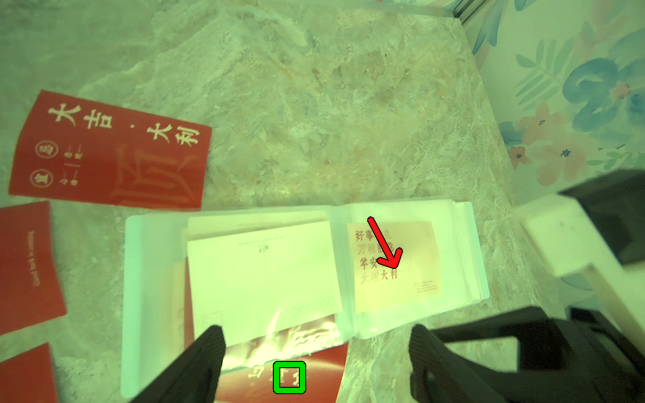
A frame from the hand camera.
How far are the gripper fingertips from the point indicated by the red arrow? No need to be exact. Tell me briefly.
Estimated at 211 mm.
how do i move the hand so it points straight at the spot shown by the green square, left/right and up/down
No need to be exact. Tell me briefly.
Move the gripper 29 mm left and 166 mm down.
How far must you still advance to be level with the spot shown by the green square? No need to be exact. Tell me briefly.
The spot shown by the green square is 71 mm ahead.
